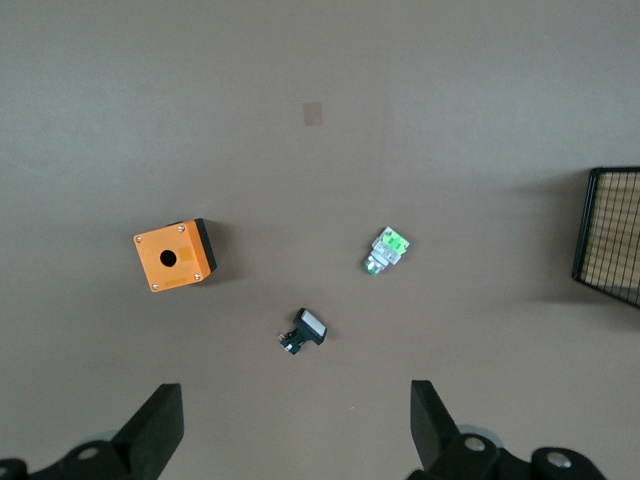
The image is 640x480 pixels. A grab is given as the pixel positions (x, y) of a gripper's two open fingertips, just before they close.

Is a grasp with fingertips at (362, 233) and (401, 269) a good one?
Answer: Yes

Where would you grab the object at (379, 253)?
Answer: [[365, 238], [399, 263]]

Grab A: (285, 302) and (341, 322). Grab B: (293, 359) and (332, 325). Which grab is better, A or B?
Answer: B

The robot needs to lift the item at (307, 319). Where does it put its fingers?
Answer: [[277, 324], [334, 343]]

